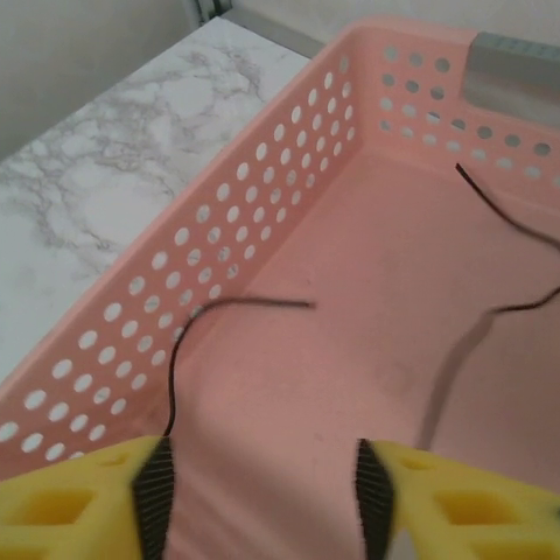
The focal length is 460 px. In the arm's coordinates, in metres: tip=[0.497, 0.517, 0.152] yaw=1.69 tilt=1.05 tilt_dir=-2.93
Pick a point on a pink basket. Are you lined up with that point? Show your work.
Pink basket: pixel (274, 176)
Going straight down, the gripper lands at: (316, 528)
Error right in the picture ≈ -0.007 m
Error up in the picture ≈ 0.158 m
Picture right, in the arm's axes = (cos(yaw), sin(yaw)) = (cos(1.69), sin(1.69)) = (-0.119, 0.993)
Picture up, in the arm's axes = (-sin(yaw), cos(yaw)) = (-0.993, -0.119)
Move = error right × picture right + error up × picture up = -0.007 × (-0.119, 0.993) + 0.158 × (-0.993, -0.119) = (-0.156, -0.026) m
New position = tip + move = (0.497, 0.517) + (-0.156, -0.026) = (0.341, 0.491) m
Distance to move = √((-0.156)² + (-0.026)²) = 0.158 m
Lined up (within 0.02 m)? 0.158 ≥ 0.02, so no
